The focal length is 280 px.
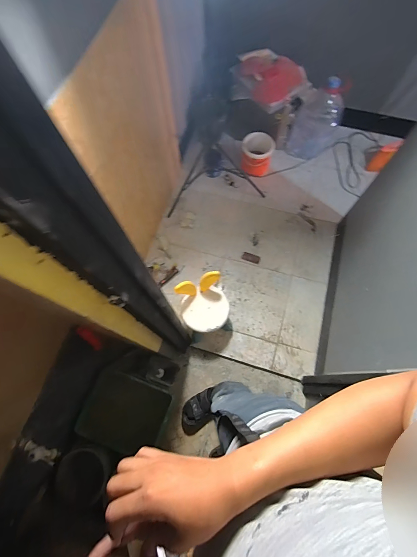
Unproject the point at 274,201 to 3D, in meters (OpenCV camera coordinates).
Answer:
(0.400, -0.467, 1.736)

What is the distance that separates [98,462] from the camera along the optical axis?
3.836 ft

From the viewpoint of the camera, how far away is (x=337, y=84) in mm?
1379

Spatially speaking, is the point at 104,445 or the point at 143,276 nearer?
the point at 143,276

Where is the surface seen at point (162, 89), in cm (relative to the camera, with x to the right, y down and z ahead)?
(-20.6, -84.7, 128.2)

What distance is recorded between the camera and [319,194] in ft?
5.595

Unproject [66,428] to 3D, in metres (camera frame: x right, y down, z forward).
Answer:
(-0.590, 0.620, 1.179)

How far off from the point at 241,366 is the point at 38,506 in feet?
3.290

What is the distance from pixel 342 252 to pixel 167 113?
3.702ft

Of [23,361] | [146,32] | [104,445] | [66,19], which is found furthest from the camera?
[104,445]

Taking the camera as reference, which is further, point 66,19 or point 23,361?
point 23,361

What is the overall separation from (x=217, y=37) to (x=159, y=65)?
20.03 inches

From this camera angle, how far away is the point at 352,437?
1.040ft

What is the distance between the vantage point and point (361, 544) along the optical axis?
181mm

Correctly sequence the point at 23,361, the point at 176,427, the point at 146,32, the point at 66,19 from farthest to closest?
the point at 176,427 > the point at 146,32 > the point at 23,361 > the point at 66,19

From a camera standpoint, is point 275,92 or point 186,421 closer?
point 186,421

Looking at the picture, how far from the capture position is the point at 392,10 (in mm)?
1336

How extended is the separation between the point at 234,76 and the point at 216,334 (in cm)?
138.8

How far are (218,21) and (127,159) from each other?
929 mm

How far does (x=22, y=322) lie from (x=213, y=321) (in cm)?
74.7

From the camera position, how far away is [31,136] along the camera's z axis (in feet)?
0.705

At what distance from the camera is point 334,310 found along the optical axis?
1330mm

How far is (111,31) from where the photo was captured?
84.4 centimetres
